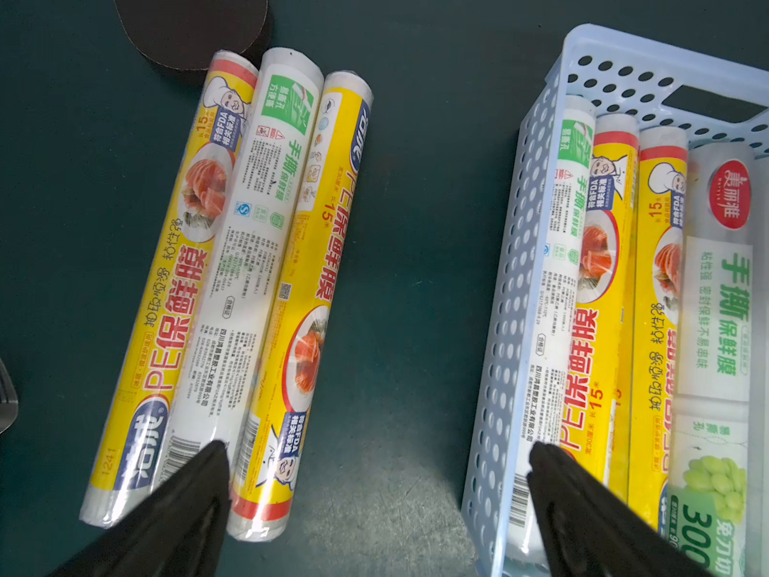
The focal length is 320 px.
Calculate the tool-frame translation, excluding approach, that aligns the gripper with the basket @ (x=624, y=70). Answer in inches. The gripper should go 6.4in right and 4.3in up.
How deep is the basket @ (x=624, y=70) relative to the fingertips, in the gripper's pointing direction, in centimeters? 19.1cm forward.
